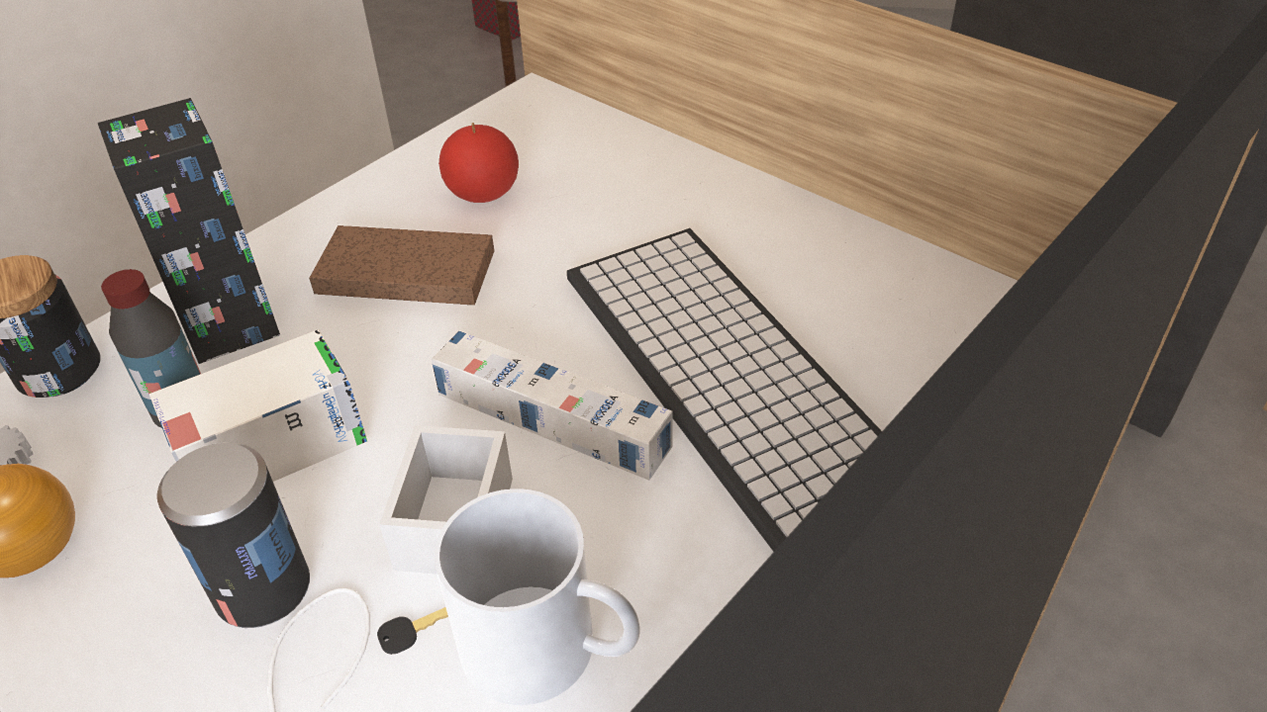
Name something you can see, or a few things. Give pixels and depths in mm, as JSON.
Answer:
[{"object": "keyboard", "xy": [729, 377], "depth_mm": 853}]

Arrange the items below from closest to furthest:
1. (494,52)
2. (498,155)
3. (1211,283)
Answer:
(498,155) < (1211,283) < (494,52)

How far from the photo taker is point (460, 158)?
3.323ft

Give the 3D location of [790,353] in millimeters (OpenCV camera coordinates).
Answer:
(129, -2, 871)

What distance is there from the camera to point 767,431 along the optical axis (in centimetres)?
80.9

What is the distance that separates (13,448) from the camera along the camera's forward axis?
0.817 m

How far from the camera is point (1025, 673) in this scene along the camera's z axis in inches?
64.78

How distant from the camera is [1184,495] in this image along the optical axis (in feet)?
6.189

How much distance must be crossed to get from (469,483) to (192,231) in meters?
0.295

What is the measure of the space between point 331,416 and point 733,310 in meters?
0.346

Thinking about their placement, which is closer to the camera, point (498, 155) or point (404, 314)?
point (404, 314)

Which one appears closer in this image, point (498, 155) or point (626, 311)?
point (626, 311)

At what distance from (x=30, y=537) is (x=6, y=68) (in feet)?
2.126

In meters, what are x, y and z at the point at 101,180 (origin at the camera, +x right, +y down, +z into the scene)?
(-0.636, -0.210, 1.263)

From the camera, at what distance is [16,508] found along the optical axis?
27.99 inches

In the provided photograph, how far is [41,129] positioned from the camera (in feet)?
3.875

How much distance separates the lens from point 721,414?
824mm

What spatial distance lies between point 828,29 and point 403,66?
237.1cm
